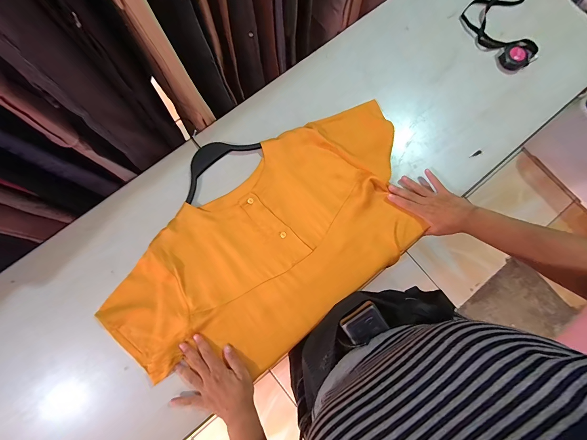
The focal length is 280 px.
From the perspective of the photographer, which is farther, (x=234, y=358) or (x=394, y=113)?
(x=394, y=113)

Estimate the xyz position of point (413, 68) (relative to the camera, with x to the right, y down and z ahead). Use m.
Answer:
(0.270, -0.342, 0.622)

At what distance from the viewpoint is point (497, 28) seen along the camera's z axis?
67.1 cm

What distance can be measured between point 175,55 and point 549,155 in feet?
5.399

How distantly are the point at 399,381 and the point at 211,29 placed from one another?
0.554 m

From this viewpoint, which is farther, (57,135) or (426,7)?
(426,7)

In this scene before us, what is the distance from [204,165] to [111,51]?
0.235 metres

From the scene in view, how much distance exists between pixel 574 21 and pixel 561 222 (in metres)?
1.156

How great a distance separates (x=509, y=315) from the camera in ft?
4.079

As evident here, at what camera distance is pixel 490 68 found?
0.616 metres

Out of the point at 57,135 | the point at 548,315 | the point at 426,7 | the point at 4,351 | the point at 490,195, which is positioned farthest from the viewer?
the point at 490,195

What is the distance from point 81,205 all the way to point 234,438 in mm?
528

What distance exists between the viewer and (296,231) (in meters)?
0.543

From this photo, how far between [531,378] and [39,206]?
741 millimetres

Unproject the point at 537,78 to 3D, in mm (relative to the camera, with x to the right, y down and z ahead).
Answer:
(540, -313, 610)

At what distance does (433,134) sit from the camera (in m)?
0.590

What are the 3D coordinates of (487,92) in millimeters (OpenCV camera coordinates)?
(429, -282, 610)

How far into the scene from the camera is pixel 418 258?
1286 millimetres

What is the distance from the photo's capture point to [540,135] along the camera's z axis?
1.268 m

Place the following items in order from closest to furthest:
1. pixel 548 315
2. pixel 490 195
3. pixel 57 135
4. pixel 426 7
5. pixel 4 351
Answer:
pixel 57 135, pixel 4 351, pixel 426 7, pixel 548 315, pixel 490 195

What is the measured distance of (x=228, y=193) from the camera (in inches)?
21.76

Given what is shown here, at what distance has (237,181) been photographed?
0.556 meters

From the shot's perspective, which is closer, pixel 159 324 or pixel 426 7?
pixel 159 324
